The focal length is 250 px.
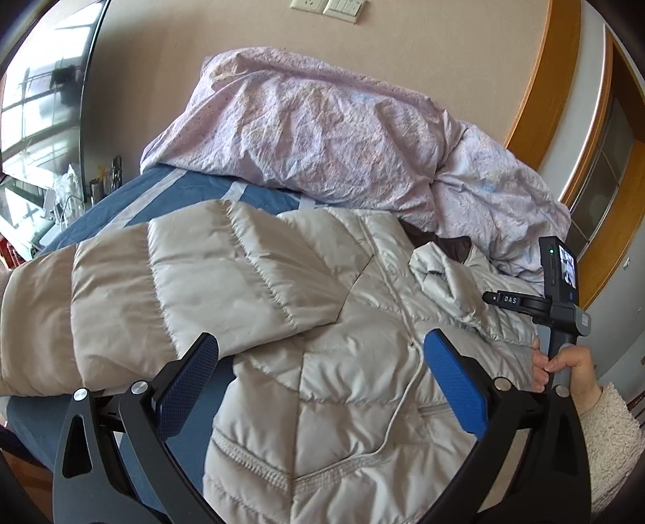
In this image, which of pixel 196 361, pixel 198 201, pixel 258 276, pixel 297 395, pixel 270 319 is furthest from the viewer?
pixel 198 201

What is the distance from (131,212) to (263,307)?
0.27 meters

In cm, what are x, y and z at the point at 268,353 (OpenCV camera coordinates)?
(-4.2, 7.1, 18.3)

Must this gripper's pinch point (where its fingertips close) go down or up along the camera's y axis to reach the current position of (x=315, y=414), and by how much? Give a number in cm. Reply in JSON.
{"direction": "down", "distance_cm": 7.1}

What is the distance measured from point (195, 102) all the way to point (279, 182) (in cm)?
29.3

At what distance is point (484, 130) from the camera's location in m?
0.52

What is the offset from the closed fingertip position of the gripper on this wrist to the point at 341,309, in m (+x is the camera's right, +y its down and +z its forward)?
(0.019, 0.011, 0.109)

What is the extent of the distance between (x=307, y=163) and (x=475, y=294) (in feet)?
1.13

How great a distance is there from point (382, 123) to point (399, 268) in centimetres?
29.0

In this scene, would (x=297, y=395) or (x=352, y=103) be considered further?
(x=352, y=103)

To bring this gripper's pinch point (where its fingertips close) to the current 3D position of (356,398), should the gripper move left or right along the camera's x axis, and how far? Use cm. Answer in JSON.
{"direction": "right", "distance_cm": 2.6}

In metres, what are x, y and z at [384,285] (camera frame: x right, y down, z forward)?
(0.078, 0.029, 0.305)

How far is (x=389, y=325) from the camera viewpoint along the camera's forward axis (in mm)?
231

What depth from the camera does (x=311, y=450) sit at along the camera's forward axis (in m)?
0.13

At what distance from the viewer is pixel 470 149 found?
1.556 ft

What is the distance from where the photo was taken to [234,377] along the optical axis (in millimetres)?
181

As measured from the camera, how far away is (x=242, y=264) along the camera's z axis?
0.23 metres

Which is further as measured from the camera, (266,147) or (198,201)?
(266,147)

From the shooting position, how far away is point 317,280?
0.26 meters

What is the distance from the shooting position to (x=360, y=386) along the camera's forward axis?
6.95 inches

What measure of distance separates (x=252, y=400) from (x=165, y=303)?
11.2cm

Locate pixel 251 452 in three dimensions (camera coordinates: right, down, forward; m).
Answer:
(-0.043, 0.117, 0.115)

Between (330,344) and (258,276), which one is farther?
(258,276)

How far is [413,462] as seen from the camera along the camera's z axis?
5.00 inches

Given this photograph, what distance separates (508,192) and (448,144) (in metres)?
0.21

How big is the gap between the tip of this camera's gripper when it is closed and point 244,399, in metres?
0.08

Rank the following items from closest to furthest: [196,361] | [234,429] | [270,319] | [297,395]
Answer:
[196,361] < [234,429] < [297,395] < [270,319]
